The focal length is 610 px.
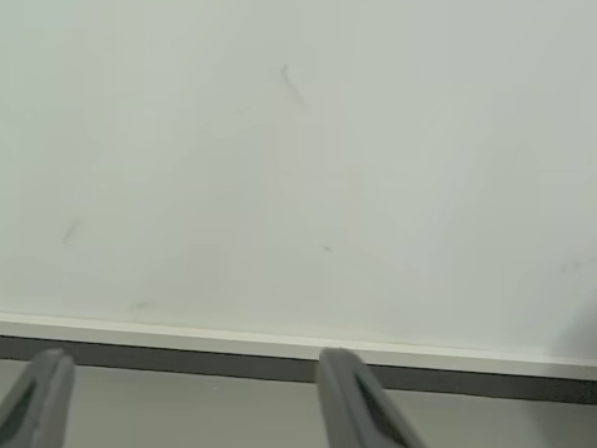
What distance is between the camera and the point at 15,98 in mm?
587

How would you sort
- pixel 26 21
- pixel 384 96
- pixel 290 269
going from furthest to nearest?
pixel 290 269, pixel 384 96, pixel 26 21

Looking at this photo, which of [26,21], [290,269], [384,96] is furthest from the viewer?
[290,269]

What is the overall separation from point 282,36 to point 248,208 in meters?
0.176

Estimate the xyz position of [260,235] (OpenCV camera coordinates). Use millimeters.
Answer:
(-42, 13, 696)

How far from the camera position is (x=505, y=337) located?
31.91 inches

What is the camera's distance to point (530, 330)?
2.661 ft

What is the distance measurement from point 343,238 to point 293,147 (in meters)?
0.125

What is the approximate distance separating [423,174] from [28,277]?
1.499ft

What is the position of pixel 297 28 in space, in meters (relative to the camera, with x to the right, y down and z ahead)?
(-0.004, -0.177, 0.597)

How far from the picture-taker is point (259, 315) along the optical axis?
0.750 m

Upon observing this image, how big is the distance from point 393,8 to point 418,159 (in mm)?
152

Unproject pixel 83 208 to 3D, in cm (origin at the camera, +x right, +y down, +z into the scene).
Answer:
(-23.3, -2.0, 65.0)

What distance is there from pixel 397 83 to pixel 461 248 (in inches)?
8.30

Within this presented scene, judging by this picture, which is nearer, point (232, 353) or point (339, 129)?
point (339, 129)

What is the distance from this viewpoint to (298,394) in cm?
78.4

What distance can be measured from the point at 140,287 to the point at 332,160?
0.261 meters

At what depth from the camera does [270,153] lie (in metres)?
0.651

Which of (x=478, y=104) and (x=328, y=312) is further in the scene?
(x=328, y=312)

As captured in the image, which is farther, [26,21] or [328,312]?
[328,312]

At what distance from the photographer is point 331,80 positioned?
2.052ft

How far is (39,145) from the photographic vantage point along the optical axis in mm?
613

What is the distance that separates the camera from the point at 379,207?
69.8 cm
